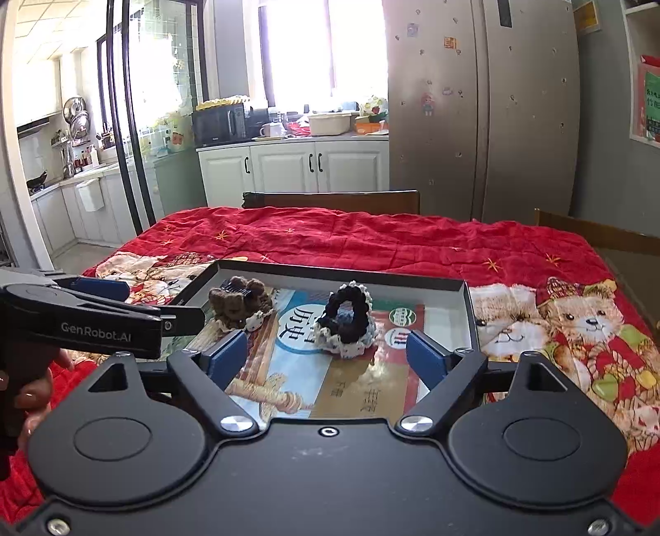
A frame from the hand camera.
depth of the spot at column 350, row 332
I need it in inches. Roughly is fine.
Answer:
11 in.
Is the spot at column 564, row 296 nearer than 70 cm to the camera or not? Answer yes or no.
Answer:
Yes.
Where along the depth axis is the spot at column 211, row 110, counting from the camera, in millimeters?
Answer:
1823 mm.
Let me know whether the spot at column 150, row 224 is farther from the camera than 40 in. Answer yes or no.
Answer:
Yes.
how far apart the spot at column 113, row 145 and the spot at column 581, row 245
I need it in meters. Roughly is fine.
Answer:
3.89 m.
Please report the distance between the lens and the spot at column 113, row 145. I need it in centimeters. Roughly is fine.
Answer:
268 cm.
